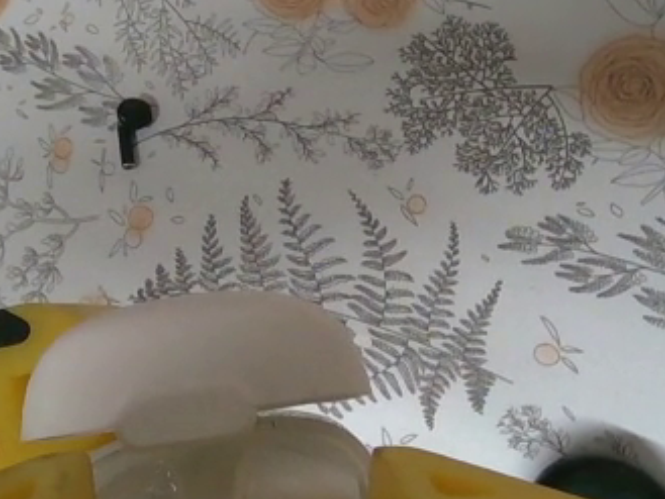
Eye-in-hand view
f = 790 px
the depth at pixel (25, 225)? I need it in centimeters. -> 37.5 cm
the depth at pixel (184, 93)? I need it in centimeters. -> 35.7 cm
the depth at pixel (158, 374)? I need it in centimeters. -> 9.4 cm
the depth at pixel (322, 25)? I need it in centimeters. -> 34.1 cm
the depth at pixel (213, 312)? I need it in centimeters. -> 9.8 cm
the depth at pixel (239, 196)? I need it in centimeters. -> 34.4 cm
